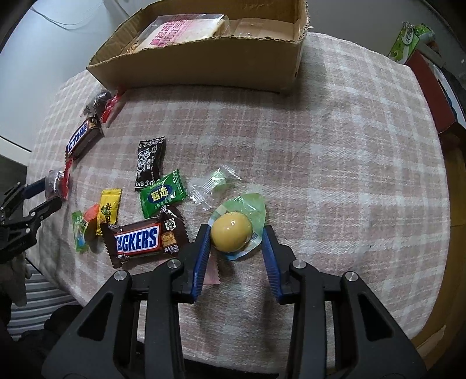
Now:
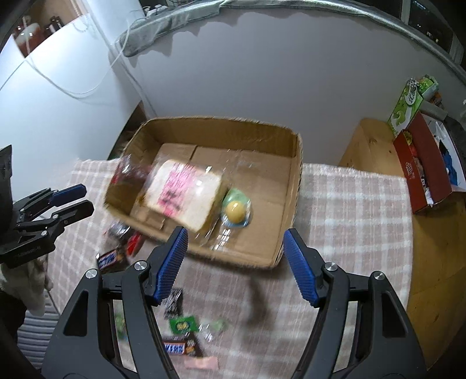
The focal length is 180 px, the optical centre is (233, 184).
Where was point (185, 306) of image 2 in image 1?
[166, 163]
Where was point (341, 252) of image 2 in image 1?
[365, 97]
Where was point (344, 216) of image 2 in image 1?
[358, 70]
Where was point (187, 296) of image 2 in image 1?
[171, 147]
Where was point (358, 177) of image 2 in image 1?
[363, 49]
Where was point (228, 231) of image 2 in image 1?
hidden
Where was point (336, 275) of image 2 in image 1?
on the gripper
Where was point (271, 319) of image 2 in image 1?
[302, 167]
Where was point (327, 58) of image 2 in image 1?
out of view
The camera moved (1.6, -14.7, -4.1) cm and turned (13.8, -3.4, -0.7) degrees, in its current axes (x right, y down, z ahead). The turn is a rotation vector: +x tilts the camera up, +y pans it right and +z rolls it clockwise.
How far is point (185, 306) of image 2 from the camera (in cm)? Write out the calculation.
Match in image 1: (166, 163)
Lens distortion: too large to triangulate
Estimated depth ≈ 19.5 cm
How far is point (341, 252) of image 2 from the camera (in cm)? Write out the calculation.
Match in image 1: (365, 97)
Lens distortion: too large to triangulate
Estimated depth ≈ 19.1 cm
